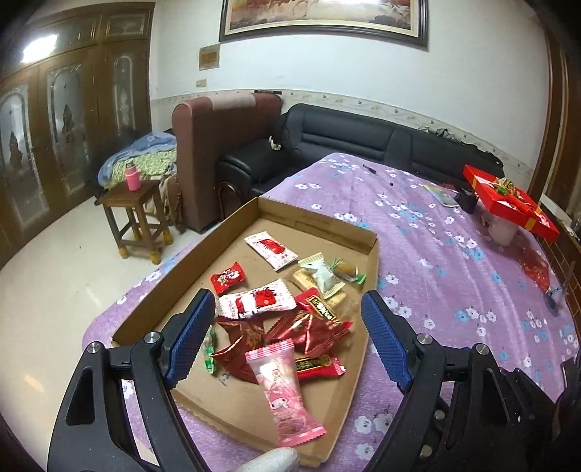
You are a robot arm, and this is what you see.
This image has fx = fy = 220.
Need depth of the pink packet from the camera. 14.3 cm.
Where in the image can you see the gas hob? Not found.
pixel (299,116) vs the shallow cardboard tray at (320,222), which is further away Pixel (299,116).
Between pixel (175,93) and pixel (325,105), how far is it? 194.7 cm.
How far is pixel (130,156) from where the picture was taken? 169.2 cm.
